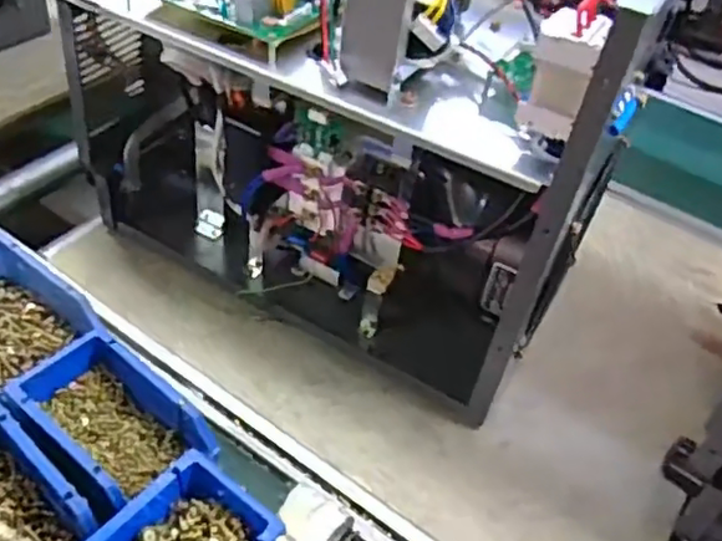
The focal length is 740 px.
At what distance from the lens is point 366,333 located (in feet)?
2.684

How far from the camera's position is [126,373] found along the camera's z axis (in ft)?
2.192

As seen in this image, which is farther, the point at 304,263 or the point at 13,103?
the point at 13,103

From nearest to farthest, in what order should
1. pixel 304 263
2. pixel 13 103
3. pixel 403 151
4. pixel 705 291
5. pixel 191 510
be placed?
pixel 191 510, pixel 403 151, pixel 304 263, pixel 705 291, pixel 13 103

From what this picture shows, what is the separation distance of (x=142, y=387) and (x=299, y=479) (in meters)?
0.164

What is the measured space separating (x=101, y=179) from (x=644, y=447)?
0.647 meters

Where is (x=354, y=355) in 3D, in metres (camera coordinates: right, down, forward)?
(-0.008, 0.088, 0.777)

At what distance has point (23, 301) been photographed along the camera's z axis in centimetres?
72.5

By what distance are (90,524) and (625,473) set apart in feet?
1.584

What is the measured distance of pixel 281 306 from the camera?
855 mm

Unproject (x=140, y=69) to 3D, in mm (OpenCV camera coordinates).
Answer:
(-266, -243, 874)

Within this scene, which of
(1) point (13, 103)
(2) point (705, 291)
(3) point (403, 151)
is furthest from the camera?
(1) point (13, 103)

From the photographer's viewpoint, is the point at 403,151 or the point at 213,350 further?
the point at 213,350

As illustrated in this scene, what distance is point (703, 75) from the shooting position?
1435 mm

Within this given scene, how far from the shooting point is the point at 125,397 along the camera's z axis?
0.671m

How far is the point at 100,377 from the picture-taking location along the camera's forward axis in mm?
673

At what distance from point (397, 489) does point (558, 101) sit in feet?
1.233

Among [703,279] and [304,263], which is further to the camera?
[703,279]

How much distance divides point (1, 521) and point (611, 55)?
1.804 feet

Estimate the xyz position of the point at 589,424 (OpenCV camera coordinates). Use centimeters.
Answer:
(22.9, 15.5, 76.3)

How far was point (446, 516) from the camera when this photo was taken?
677 millimetres

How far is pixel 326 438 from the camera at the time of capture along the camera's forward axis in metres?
0.717

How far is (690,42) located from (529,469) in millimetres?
1034
